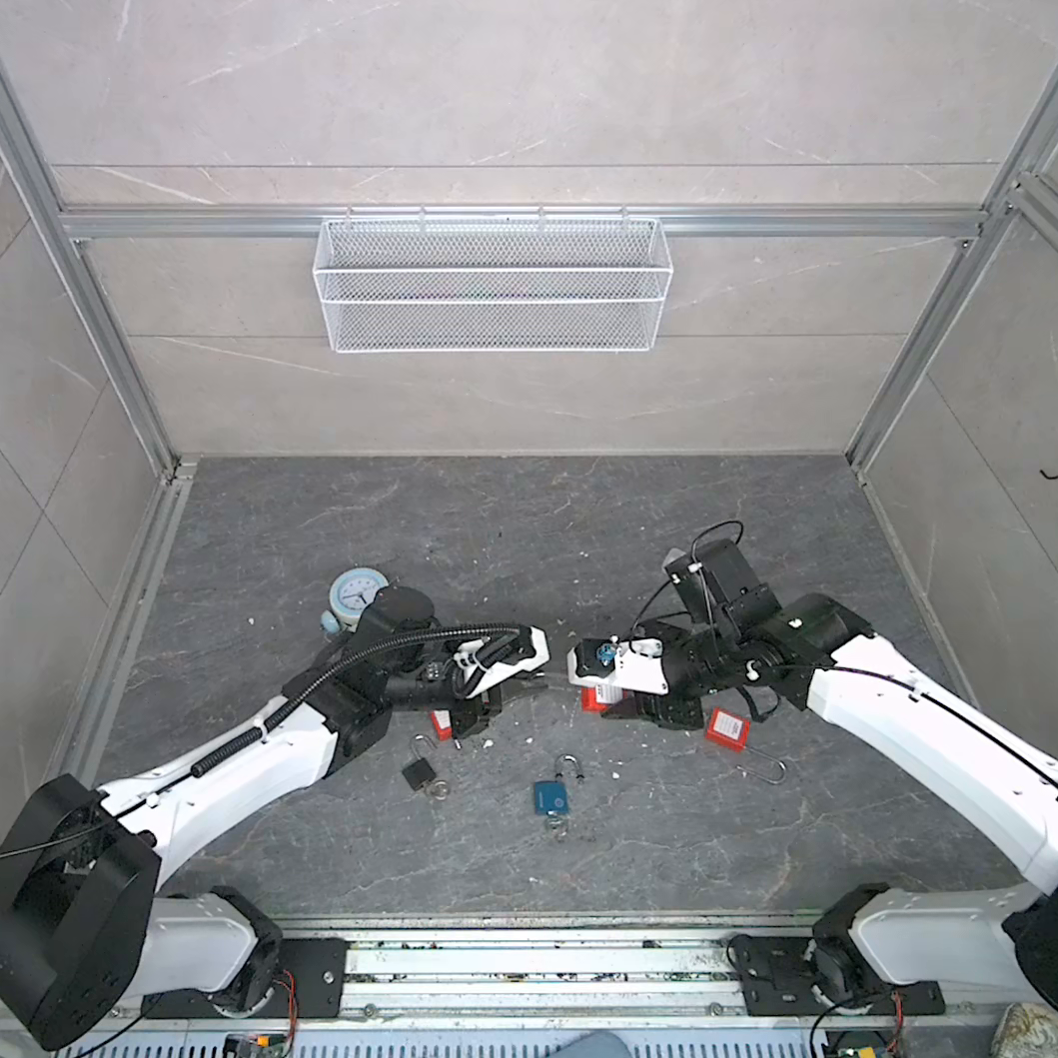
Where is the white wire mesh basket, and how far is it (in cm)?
(574, 283), 91.8 cm
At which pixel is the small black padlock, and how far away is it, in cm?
(420, 772), 89.3 cm
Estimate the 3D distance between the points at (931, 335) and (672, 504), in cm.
43.7
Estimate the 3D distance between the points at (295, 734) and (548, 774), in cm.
42.2
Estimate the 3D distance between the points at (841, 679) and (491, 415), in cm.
78.3
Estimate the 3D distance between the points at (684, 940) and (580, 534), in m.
0.56
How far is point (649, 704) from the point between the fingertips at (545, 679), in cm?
11.8
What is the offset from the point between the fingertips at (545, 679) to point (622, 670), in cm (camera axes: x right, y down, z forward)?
6.0, -3.2, -11.0
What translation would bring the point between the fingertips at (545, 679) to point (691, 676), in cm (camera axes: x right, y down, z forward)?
12.5, -2.6, -10.4
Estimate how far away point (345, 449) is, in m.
1.27
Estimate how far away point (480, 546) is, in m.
1.11
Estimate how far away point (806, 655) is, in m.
0.55
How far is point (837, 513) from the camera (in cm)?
116.9
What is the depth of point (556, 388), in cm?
116.7
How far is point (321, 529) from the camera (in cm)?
114.1
